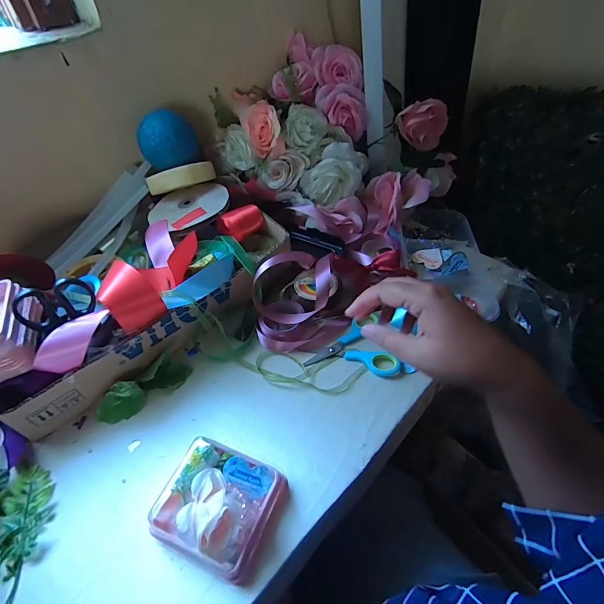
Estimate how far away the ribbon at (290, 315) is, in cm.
43.7
